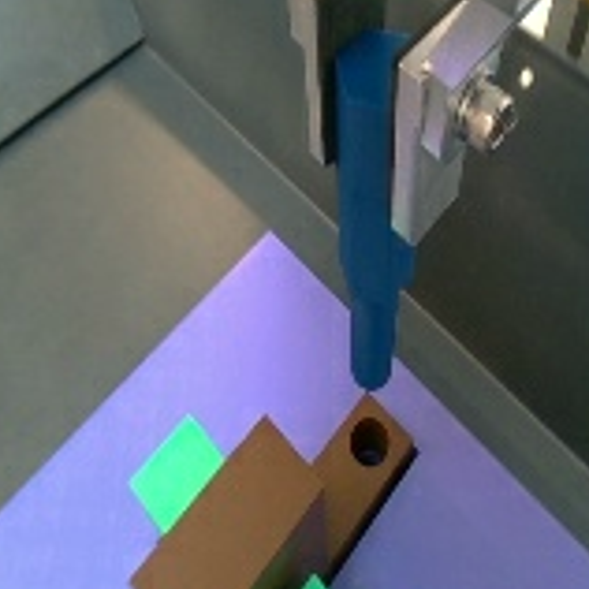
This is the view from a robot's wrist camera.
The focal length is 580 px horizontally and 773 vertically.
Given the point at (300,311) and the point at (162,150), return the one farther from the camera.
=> point at (162,150)
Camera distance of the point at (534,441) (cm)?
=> 33.7
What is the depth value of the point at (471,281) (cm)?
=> 34.7
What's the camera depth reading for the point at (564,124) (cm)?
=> 27.4
